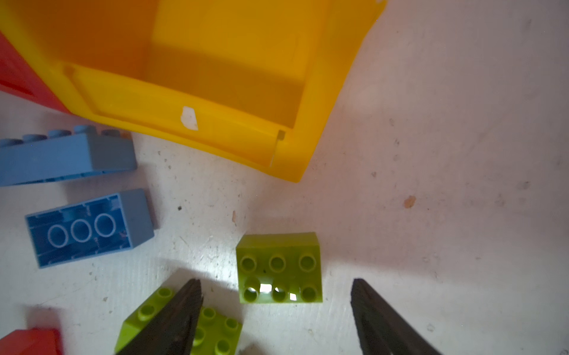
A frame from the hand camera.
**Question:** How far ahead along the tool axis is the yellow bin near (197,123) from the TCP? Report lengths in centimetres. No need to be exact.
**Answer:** 3 centimetres

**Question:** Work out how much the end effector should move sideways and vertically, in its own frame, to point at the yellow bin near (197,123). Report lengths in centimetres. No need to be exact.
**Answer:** left 3 centimetres / up 7 centimetres

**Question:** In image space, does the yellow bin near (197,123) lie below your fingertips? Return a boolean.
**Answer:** false

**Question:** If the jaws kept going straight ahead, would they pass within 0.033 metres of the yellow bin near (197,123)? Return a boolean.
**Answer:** false

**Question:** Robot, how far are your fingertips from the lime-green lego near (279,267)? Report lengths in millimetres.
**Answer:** 18 millimetres

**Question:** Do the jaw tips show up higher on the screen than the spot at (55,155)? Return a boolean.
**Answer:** false

